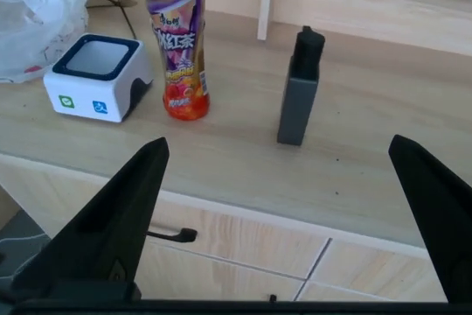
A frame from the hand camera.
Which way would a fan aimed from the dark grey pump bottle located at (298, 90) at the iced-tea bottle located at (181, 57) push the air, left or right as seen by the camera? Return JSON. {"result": "left"}
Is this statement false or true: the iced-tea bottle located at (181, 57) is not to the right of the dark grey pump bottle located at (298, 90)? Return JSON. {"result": "true"}
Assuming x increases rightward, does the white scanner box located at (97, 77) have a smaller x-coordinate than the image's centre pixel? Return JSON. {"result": "yes"}
